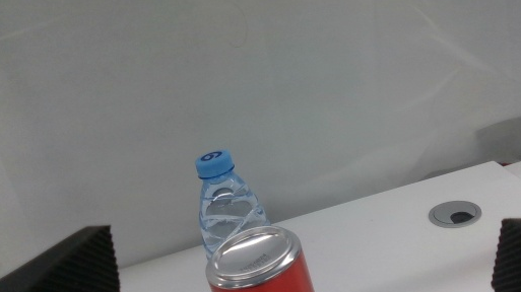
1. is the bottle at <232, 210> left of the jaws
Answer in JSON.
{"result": true}
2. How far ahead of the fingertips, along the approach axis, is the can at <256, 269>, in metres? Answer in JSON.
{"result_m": 0.143}
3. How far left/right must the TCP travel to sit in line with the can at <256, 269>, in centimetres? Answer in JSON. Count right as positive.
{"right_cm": -2.9}
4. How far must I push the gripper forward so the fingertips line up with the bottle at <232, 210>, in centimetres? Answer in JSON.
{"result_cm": 25.5}
